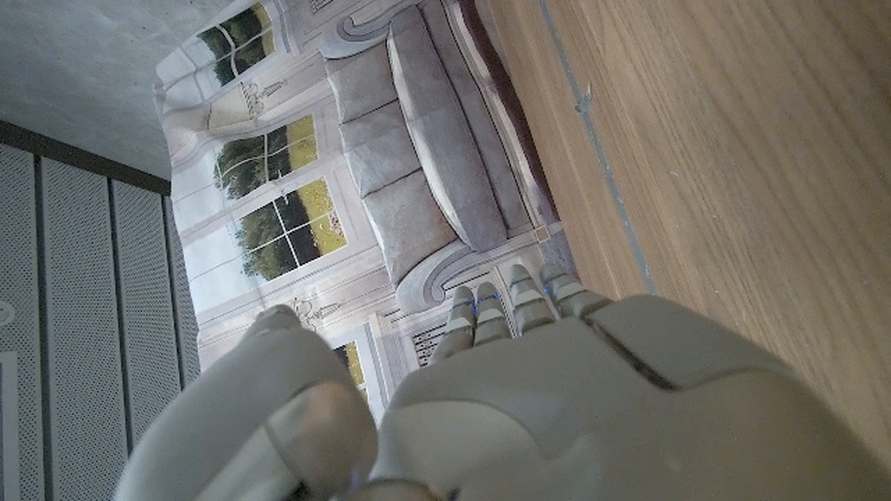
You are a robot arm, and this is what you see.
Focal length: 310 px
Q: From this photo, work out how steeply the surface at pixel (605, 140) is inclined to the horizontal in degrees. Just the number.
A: 0
